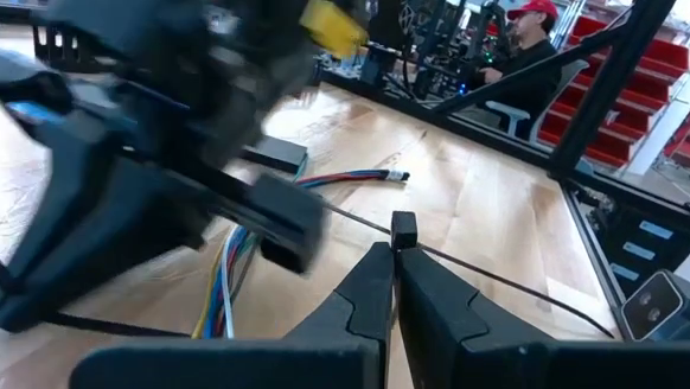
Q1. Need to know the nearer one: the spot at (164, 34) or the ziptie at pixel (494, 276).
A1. spot at (164, 34)

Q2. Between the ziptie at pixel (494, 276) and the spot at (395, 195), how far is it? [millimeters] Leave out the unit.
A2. 123

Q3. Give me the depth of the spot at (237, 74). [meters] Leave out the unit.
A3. 0.170

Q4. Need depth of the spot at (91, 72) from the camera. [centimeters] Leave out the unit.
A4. 41.8

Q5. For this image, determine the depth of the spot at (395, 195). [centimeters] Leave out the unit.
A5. 37.4

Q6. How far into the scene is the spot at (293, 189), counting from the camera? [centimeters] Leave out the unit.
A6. 15.9

